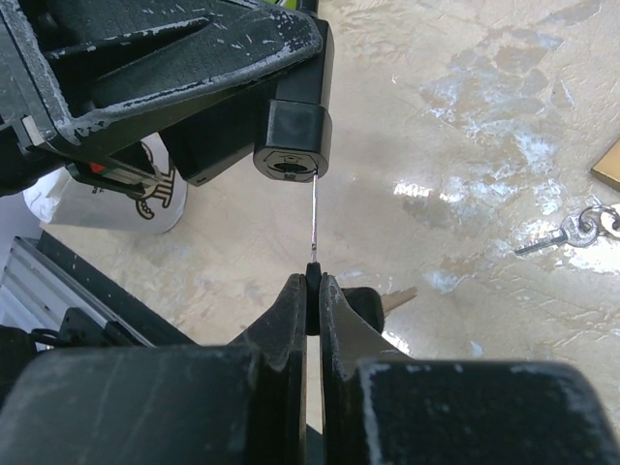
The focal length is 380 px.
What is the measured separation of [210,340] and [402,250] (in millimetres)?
197

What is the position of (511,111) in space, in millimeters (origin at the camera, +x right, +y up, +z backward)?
(127, 83, -248)

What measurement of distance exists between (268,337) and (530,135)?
231 mm

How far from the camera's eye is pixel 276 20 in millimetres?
121

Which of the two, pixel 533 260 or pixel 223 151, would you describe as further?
pixel 533 260

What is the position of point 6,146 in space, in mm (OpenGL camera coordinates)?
(-114, 34, -138)

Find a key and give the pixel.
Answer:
(313, 218)

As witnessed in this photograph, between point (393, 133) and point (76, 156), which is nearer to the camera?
point (76, 156)

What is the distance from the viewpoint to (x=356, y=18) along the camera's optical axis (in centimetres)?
31.9

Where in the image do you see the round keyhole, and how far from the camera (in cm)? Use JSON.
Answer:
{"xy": [288, 167], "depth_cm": 14.5}

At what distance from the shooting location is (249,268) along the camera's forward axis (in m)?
0.339

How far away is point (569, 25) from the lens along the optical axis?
0.238 m

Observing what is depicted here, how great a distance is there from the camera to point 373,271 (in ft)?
0.922

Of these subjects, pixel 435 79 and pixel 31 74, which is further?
pixel 435 79

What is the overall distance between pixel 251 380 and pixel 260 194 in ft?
1.032

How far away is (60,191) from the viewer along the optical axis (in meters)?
0.298

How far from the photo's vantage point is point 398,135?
286 millimetres

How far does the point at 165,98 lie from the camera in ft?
0.362

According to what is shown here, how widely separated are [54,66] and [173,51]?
33 millimetres
